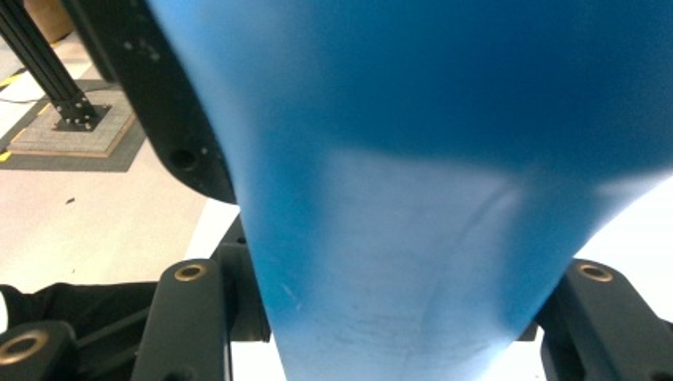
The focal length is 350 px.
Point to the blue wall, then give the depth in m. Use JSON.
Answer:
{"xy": [413, 159], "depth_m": 0.043}

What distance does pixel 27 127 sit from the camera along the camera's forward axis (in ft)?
5.159

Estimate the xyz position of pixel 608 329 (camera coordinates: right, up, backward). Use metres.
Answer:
(0.046, -0.024, -0.058)

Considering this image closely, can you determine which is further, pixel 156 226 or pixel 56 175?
pixel 56 175

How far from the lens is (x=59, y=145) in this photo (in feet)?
4.884

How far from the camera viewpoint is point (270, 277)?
0.219 ft

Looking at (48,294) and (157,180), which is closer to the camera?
(48,294)

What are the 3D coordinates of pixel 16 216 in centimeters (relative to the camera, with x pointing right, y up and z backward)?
(-114.4, -9.6, -122.8)

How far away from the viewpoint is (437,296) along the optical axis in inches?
2.35

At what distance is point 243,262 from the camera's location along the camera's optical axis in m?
0.083

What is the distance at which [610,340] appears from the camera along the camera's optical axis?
0.056 meters

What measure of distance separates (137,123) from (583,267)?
6.030ft

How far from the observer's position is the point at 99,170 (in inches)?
54.48

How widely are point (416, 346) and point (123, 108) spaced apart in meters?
1.960

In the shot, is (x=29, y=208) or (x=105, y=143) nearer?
(x=29, y=208)

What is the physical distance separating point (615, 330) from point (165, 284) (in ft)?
0.267

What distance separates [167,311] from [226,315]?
1.0cm

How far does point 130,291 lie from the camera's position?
411 mm
